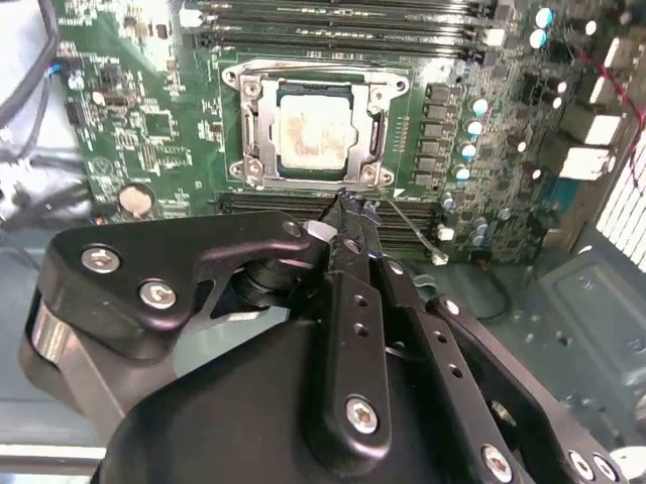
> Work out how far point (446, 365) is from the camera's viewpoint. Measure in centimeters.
8.3 cm
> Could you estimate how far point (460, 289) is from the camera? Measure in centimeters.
26.5 cm
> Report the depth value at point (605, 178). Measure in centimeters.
21.8 cm
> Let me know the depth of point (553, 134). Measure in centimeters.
23.3 cm
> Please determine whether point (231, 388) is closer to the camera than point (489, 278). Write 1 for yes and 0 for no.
1
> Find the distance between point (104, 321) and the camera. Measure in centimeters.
6.5 cm
